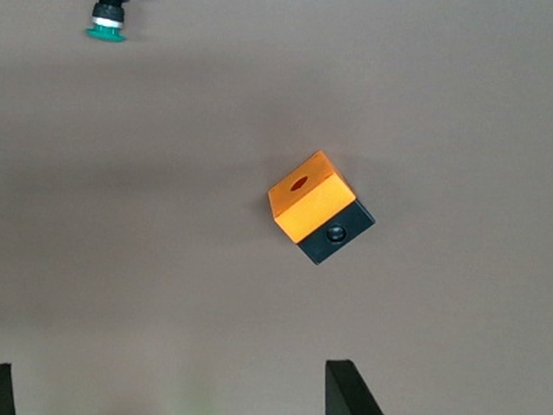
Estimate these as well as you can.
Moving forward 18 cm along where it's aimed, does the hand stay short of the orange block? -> yes
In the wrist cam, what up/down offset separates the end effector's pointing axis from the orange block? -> 0.5 cm up
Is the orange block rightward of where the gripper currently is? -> yes
